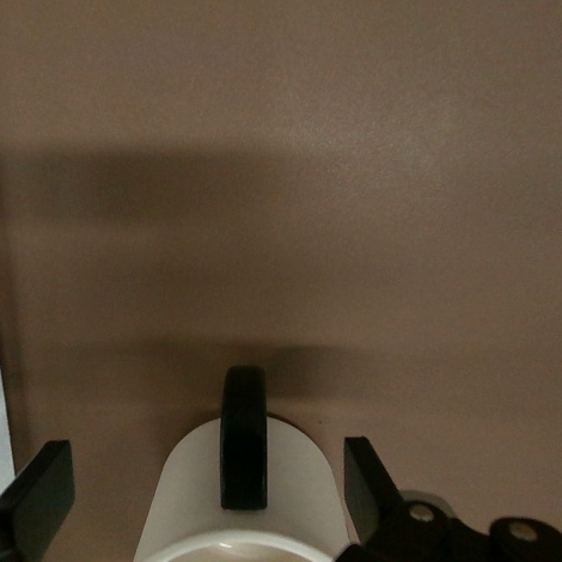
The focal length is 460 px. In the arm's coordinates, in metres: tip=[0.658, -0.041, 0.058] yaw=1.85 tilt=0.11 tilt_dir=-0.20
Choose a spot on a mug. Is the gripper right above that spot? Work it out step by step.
Mug: pixel (244, 501)
Where the gripper would land: (221, 375)
Error right in the picture ≈ 0.014 m
Error up in the picture ≈ -0.014 m
Picture right, in the arm's axes = (cos(yaw), sin(yaw)) = (cos(1.85), sin(1.85)) = (-0.276, 0.961)
Picture up, in the arm's axes = (-sin(yaw), cos(yaw)) = (-0.961, -0.276)
Move = error right × picture right + error up × picture up = 0.014 × (-0.276, 0.961) + (-0.014) × (-0.961, -0.276) = (0.010, 0.017) m
New position = tip + move = (0.658, -0.041) + (0.010, 0.017) = (0.668, -0.024) m
Distance to move = √(0.010² + 0.017²) = 0.01972 m
Lined up (within 0.02 m)? 0.01972 < 0.02, so yes
